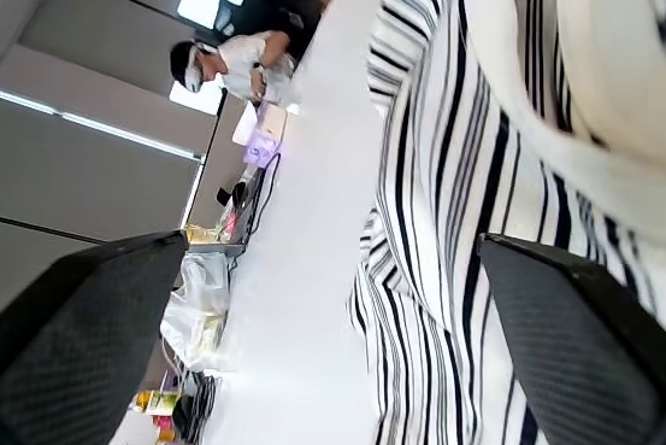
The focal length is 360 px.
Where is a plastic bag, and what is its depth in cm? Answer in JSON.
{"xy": [194, 315], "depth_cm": 84.2}
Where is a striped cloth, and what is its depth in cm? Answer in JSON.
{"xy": [463, 176], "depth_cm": 17.2}
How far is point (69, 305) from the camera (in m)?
0.058
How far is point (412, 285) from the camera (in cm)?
19.2
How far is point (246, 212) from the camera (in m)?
0.976
